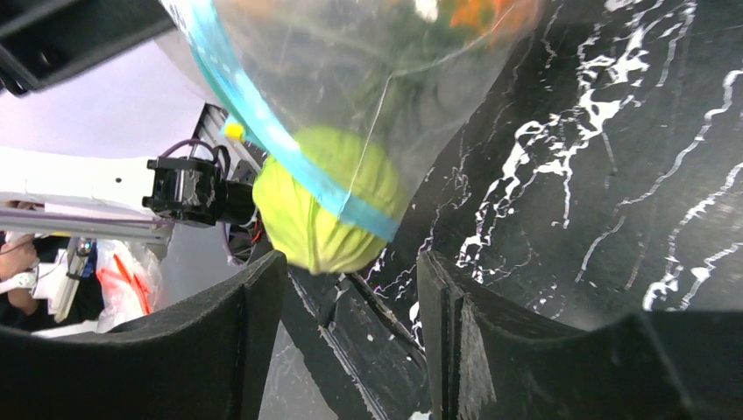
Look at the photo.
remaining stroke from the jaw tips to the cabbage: 43 mm
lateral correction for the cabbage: left 17 mm
